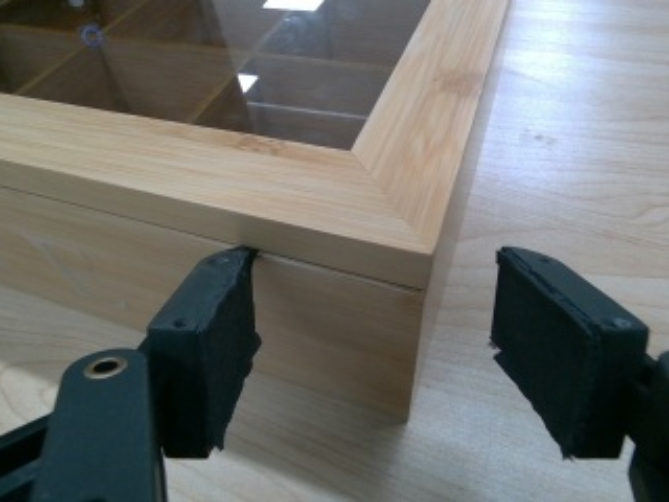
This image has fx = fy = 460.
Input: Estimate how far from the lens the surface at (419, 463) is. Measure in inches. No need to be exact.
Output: It's about 6 inches away.
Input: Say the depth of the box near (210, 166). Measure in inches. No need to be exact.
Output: The depth is 4 inches.
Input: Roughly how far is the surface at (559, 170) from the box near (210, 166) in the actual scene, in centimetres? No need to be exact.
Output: It's about 18 centimetres.
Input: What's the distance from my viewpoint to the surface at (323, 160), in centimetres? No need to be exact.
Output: 9 centimetres from the camera.
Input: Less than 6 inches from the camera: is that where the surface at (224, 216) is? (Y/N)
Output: Y
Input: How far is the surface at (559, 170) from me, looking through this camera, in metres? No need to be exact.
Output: The surface at (559, 170) sits about 0.22 metres away.
